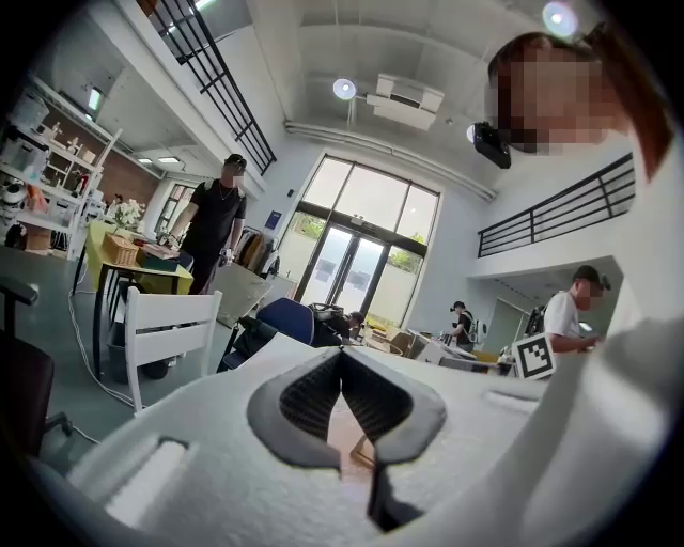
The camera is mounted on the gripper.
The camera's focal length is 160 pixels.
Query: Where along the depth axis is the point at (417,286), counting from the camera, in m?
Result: Around 3.579 meters.
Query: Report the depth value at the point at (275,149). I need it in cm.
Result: The camera is 371.5 centimeters from the point at (275,149).
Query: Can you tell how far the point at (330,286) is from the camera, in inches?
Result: About 150.2 inches.
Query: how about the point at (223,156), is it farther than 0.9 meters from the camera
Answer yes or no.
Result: Yes.
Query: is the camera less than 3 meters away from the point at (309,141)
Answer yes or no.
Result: No.
